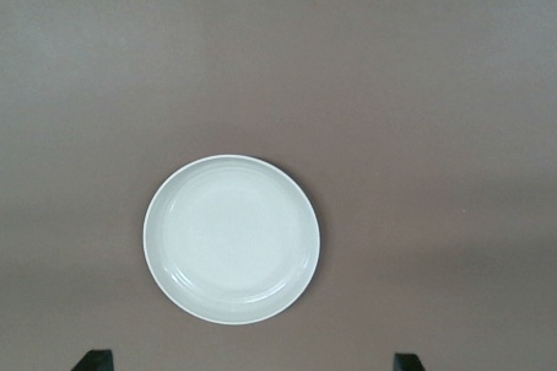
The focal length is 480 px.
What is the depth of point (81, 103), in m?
0.53
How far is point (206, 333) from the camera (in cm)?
58.2
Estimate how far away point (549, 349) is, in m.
0.57
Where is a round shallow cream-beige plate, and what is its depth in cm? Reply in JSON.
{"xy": [231, 240], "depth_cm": 55.1}
